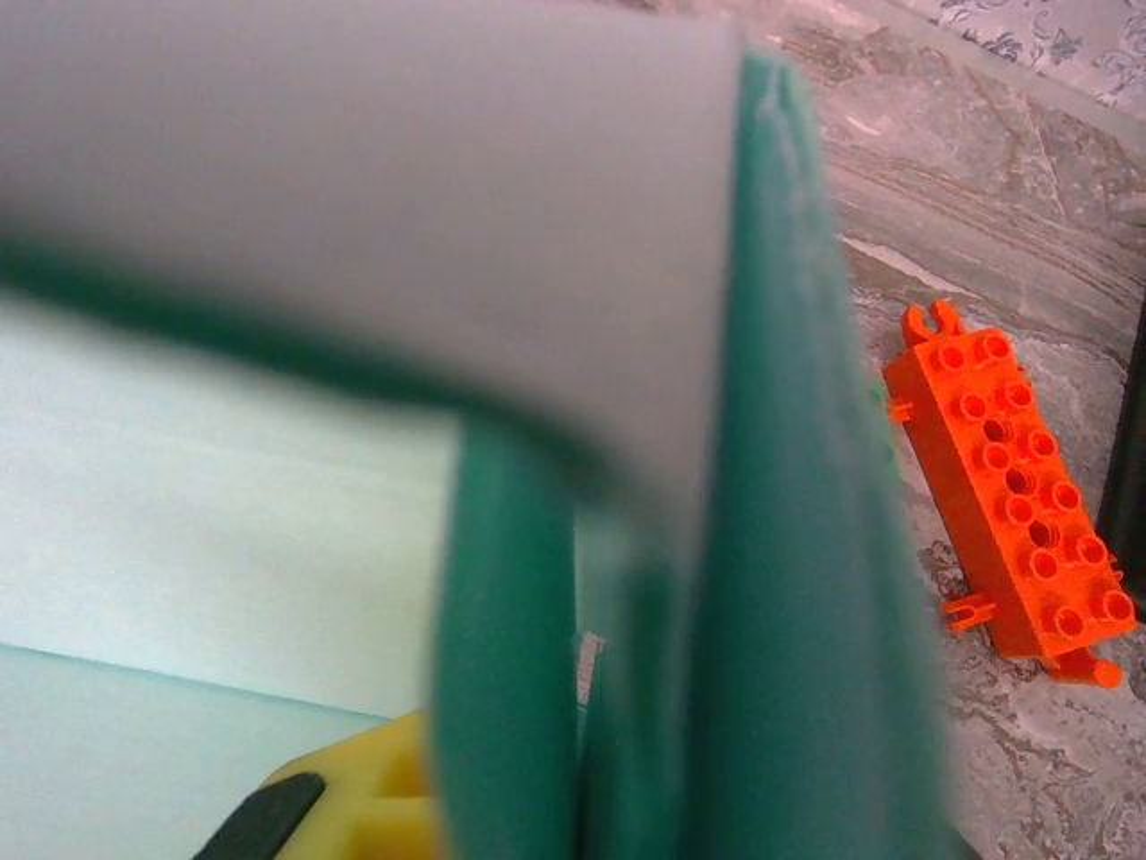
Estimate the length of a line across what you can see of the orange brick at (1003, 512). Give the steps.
Physical span ≈ 11.9 cm
Edges: (928, 308), (1064, 679)
Span in pixels = √((1064 − 928)² + (679 − 308)²) = 395 px
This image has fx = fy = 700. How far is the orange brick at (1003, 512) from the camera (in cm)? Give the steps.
Distance from the camera = focal length × physical span / span in pixels = 700 × 11.9 / 395 = 21.1 cm
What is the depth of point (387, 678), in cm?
16.9
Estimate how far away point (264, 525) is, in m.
0.134
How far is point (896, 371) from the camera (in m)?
0.225
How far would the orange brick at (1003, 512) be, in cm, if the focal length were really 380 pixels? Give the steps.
Distance from the camera = focal length × physical span / span in pixels = 380 × 11.9 / 395 = 11.4 cm
